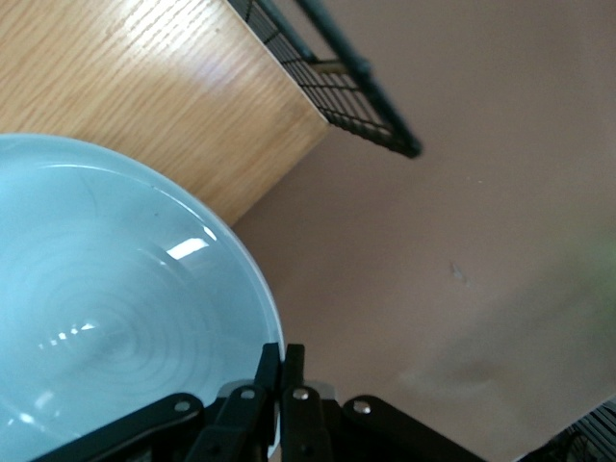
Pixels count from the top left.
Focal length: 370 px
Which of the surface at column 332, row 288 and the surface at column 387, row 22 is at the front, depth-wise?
Pretty sure it's the surface at column 387, row 22.

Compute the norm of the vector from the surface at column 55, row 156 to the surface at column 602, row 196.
Close to 53.7 centimetres.

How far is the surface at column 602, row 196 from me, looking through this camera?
The depth is 44.0 centimetres.

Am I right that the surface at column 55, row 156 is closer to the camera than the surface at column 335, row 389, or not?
Yes.

